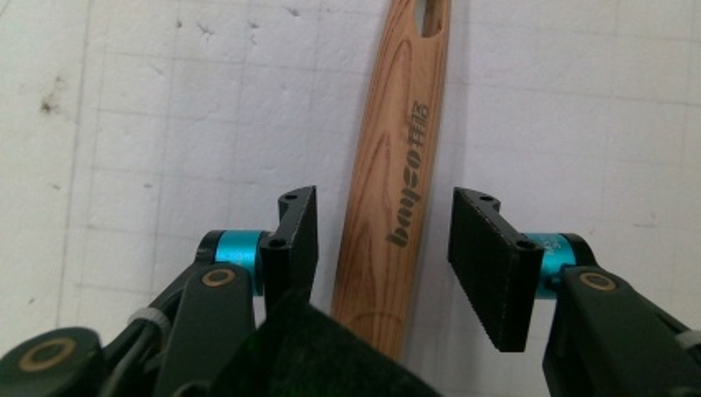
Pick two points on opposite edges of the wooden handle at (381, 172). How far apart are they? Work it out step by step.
Real span ≈ 2.3 cm
Edges: (354, 168), (431, 180)
Span in the image = √((431 - 354)² + (180 - 168)²) = 78 px
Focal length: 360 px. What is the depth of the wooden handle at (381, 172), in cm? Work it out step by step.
Depth = focal length · real span / span in the image = 360 · 2.3 / 78 = 10.6 cm
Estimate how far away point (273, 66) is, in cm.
11.7
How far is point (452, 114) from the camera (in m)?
0.115
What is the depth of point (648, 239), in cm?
11.2
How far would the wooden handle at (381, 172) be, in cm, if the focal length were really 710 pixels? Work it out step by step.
Depth = focal length · real span / span in the image = 710 · 2.3 / 78 = 20.9 cm
